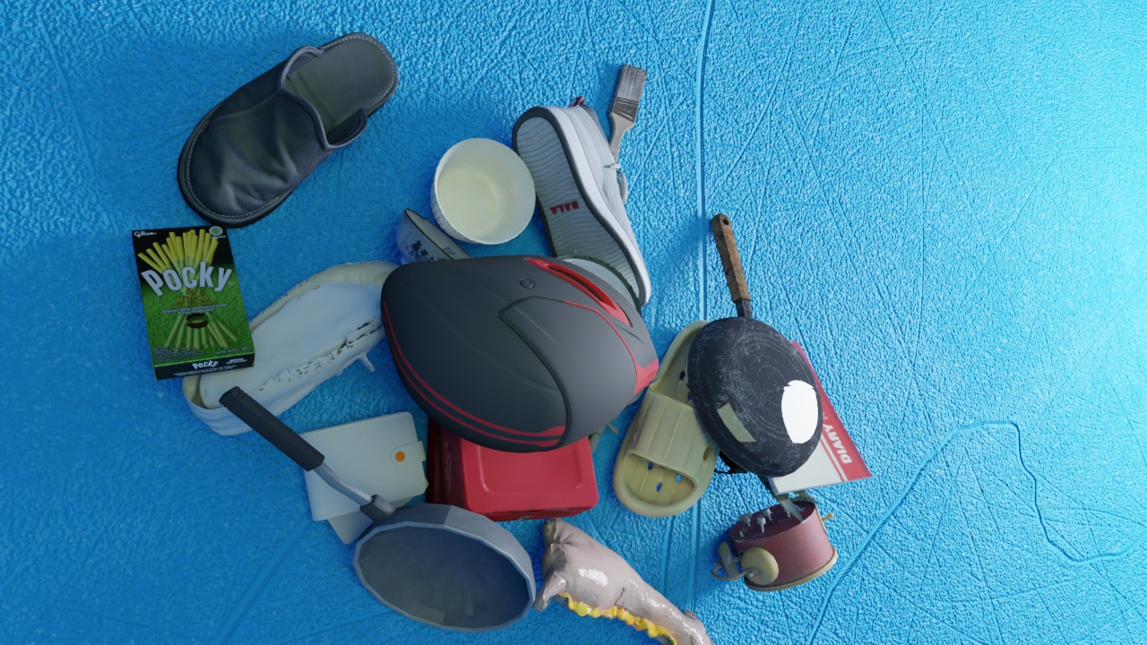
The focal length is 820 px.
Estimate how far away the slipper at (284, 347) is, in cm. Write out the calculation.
Opposite edges: (185, 399), (380, 304)
Physical size across the line of sight ~ 20.9 cm
Size in pixels = sqrt((380 - 185)**2 + (399 - 304)**2) = 217 px
Distance = focal length * physical size / size in pixels = 820 * 20.9 / 217 = 79.0 cm
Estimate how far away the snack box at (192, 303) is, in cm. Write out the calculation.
Opposite edges: (180, 227), (204, 373)
Physical size across the line of sight ~ 13.4 cm
Size in pixels = sqrt((204 - 180)**2 + (373 - 227)**2) = 148 px
Distance = focal length * physical size / size in pixels = 820 * 13.4 / 148 = 74.2 cm
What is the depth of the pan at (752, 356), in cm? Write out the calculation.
Opposite edges: (712, 225), (820, 427)
Physical size across the line of sight ~ 28.0 cm
Size in pixels = sqrt((820 - 712)**2 + (427 - 225)**2) = 229 px
Distance = focal length * physical size / size in pixels = 820 * 28.0 / 229 = 100.3 cm
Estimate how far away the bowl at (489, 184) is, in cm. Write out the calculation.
Opposite edges: (484, 138), (484, 245)
Physical size across the line of sight ~ 11.7 cm
Size in pixels = 245 - 138 = 107 px
Distance = focal length * physical size / size in pixels = 820 * 11.7 / 107 = 89.7 cm
